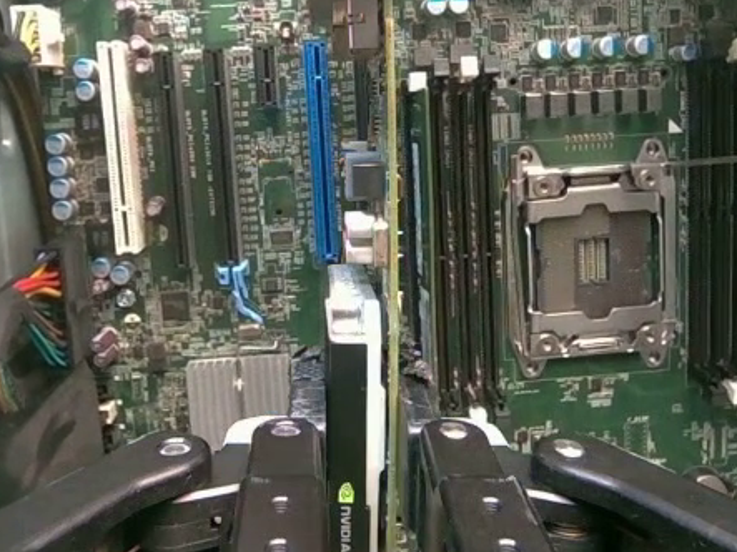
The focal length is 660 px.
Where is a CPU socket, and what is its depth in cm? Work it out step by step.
Position in the image: (591, 228)
Edges: (587, 167), (598, 353)
Size in pixels = √((598 − 587)² + (353 − 167)²) = 186 px
True size ≈ 8.2 cm
Depth = focal length × true size ÷ size in pixels = 660 × 8.2 ÷ 186 = 29.1 cm
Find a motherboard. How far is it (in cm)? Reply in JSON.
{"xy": [591, 270], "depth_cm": 28.6}
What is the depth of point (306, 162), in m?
0.279
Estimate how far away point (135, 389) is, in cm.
28.6
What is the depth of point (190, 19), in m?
0.272
